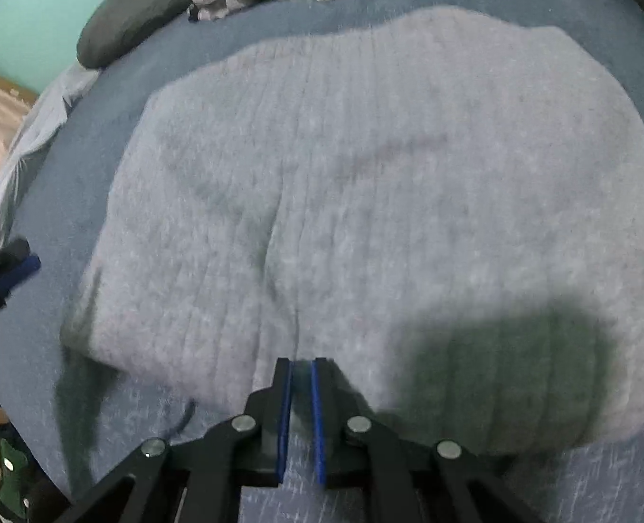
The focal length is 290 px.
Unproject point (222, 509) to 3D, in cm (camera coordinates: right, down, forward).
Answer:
(-1.9, 4.9, 4.0)

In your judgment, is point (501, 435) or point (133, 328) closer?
point (501, 435)

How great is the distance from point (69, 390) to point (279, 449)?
10.69 inches

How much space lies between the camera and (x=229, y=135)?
0.614 feet

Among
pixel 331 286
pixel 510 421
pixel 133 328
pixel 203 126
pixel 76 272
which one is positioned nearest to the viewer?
pixel 510 421

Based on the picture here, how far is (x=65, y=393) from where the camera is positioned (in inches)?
7.21

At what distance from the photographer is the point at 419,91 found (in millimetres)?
159

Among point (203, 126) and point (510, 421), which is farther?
point (203, 126)

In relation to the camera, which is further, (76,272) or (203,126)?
(76,272)

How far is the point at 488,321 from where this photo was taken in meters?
0.095

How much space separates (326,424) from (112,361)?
0.576ft

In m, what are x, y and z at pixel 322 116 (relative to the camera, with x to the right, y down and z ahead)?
(0.002, -0.095, 0.173)

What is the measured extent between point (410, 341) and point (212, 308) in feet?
0.305

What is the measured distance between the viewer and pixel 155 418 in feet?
0.464

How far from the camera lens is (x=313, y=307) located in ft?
0.406

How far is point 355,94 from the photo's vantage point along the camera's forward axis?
174mm

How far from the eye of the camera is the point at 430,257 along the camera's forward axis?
11.7cm

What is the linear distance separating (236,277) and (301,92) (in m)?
0.146

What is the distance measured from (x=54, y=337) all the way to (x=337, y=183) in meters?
0.342

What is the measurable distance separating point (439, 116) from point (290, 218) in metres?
0.106

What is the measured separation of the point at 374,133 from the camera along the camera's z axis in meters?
0.155

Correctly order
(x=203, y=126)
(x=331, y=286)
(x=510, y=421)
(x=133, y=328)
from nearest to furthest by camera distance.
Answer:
(x=510, y=421) < (x=331, y=286) < (x=133, y=328) < (x=203, y=126)

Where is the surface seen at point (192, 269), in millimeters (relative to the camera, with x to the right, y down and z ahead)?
(-70, 3, 147)
